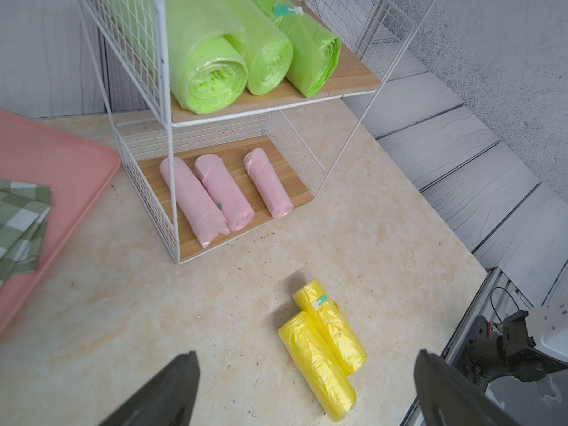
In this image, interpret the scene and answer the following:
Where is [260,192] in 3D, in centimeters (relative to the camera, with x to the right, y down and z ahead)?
(-4.0, -3.4, 44.9)

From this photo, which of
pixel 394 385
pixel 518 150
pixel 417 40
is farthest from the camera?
pixel 417 40

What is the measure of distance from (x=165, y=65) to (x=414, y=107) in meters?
0.715

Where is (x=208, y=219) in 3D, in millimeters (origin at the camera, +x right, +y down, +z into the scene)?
(-109, 10, 361)

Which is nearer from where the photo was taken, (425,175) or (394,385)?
(394,385)

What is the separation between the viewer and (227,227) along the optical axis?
37.0 centimetres

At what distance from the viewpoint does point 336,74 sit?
29.9 cm

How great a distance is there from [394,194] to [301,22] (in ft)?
1.715

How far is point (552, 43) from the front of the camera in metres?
0.458

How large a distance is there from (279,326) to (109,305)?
0.752ft

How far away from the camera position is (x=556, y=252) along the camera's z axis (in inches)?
21.54

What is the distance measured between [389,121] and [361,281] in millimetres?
513

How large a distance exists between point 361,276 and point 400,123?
0.491 m

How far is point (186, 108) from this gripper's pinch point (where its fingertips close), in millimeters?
175

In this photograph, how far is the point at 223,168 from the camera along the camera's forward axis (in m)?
0.422

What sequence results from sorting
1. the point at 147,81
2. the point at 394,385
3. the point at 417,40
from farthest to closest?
1. the point at 417,40
2. the point at 394,385
3. the point at 147,81

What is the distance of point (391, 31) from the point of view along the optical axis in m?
0.672

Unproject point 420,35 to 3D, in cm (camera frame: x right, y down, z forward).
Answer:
(36.4, -44.0, 63.3)

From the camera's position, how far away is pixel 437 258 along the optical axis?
57.2cm

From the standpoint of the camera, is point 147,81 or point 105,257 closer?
point 147,81

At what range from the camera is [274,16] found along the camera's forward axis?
0.747 ft

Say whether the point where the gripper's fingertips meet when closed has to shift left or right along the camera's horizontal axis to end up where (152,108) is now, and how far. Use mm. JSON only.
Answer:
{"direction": "left", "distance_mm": 107}

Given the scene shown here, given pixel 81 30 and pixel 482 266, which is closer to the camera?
pixel 81 30

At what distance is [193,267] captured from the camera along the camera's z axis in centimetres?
37.3

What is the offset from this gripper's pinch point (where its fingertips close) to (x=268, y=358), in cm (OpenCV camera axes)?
(-2.8, 14.2, 24.7)

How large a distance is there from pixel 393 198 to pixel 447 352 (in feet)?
1.164

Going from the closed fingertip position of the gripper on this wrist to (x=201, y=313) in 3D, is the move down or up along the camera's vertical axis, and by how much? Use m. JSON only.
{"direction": "down", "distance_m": 0.080}
